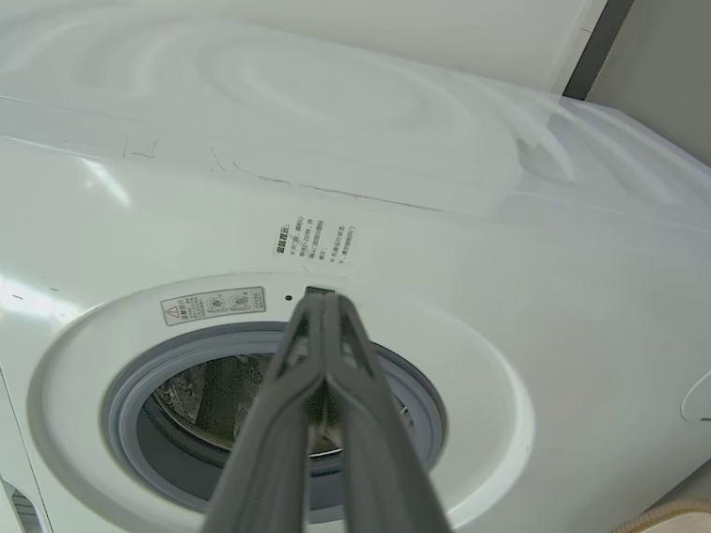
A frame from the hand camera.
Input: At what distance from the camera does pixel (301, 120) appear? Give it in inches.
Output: 14.8in.
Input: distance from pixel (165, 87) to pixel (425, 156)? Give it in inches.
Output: 8.4in.
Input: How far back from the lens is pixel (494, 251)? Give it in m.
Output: 0.319m.
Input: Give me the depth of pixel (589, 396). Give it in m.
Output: 0.421m.
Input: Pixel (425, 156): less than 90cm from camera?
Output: Yep.
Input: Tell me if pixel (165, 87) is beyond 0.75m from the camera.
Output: Nope.
